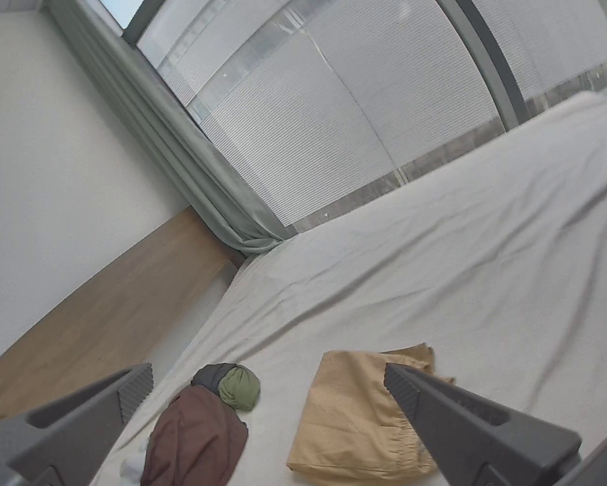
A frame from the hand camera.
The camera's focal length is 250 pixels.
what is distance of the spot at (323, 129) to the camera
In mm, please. ~1197 mm.
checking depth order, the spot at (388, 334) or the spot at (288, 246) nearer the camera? The spot at (388, 334).
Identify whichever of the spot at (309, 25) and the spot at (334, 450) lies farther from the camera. The spot at (309, 25).
